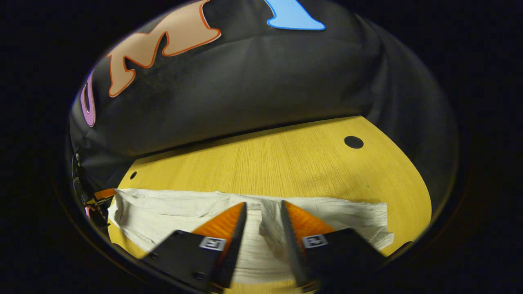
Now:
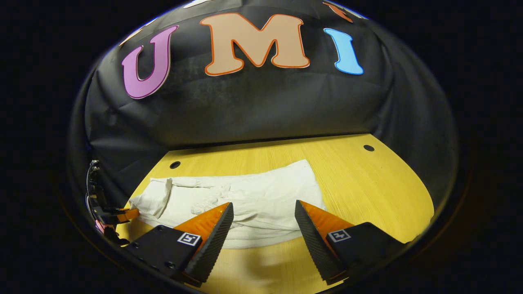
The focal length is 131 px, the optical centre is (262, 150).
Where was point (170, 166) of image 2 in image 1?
[130, 177]
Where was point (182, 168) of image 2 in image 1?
[138, 178]
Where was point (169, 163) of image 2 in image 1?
[130, 173]
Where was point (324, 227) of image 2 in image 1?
on the gripper
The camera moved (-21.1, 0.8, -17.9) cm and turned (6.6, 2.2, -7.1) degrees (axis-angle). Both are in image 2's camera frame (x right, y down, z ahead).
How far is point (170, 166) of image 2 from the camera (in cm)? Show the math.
Match in image 1: (130, 177)
Lens distortion: too large to triangulate
Depth by eye ≈ 50.8 cm
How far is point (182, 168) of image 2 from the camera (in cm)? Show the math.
Match in image 1: (138, 178)
Lens distortion: too large to triangulate
Depth by eye ≈ 49.3 cm
